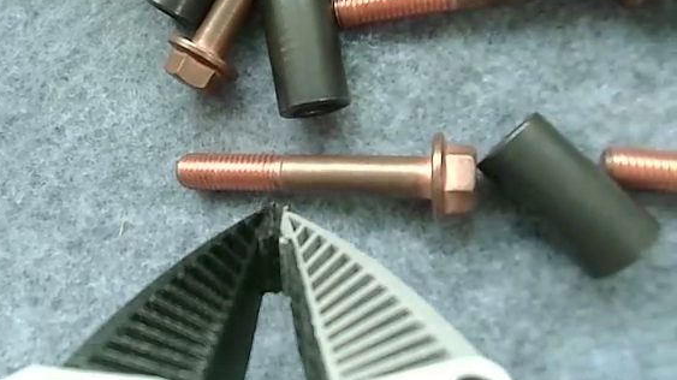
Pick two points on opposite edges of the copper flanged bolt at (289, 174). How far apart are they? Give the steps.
Physical size ~ 7.5 cm
Edge pixels: (177, 174), (475, 174)
Apparent size = 475 - 177 = 298 px
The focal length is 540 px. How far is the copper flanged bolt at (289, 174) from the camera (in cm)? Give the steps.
Depth = focal length * physical size / apparent size = 540 * 7.5 / 298 = 13.6 cm
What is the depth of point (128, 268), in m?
0.152
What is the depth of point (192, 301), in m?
0.099
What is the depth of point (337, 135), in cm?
14.2
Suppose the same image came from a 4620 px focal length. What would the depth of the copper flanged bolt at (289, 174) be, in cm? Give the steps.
Depth = focal length * physical size / apparent size = 4620 * 7.5 / 298 = 116.3 cm
